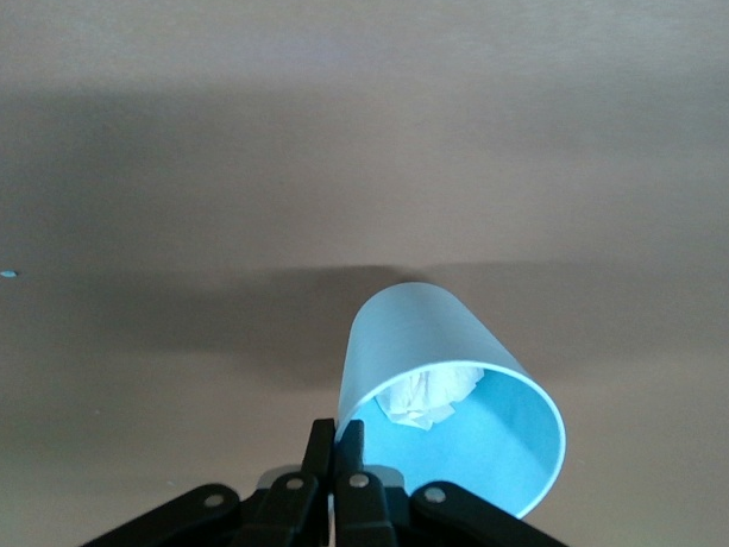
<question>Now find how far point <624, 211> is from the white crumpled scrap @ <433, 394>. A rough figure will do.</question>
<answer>0.13 meters</answer>
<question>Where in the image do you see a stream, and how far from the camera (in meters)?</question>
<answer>Can't see any stream</answer>
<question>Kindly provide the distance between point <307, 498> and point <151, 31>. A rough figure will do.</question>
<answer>0.18 meters</answer>
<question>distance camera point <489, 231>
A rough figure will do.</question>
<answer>0.22 meters</answer>
